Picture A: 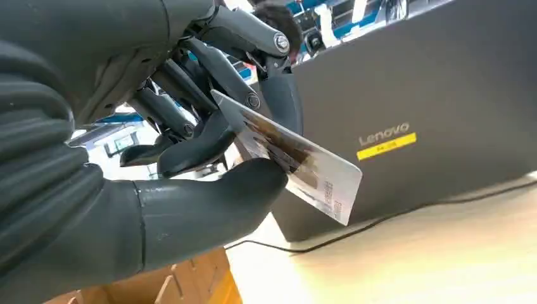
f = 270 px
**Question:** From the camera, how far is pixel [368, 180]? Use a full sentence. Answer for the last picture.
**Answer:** From where the picture was taken, pixel [368, 180] is about 372 mm away.

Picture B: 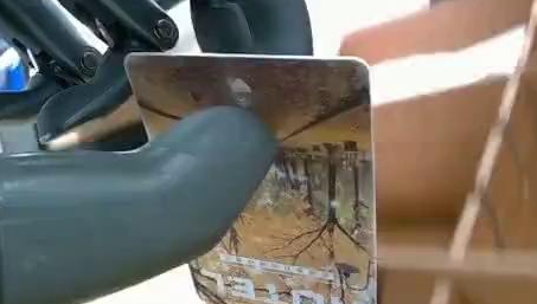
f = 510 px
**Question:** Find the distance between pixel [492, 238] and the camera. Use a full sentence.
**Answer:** Pixel [492, 238] has a depth from the camera of 134 mm.

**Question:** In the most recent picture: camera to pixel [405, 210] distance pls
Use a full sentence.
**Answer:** The depth of pixel [405, 210] is 204 mm.

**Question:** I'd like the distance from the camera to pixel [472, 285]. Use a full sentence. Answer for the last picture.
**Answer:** Seen from the camera, pixel [472, 285] lies at a depth of 111 mm.

